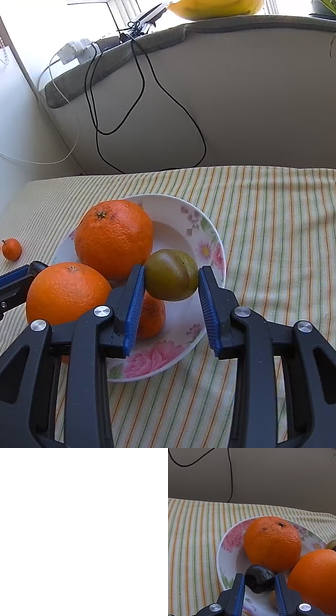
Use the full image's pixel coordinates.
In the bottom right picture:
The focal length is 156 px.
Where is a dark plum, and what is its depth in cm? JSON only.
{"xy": [259, 578], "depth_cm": 11.1}
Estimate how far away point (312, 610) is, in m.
0.073
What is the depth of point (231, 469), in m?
0.430
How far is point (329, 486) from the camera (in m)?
0.555
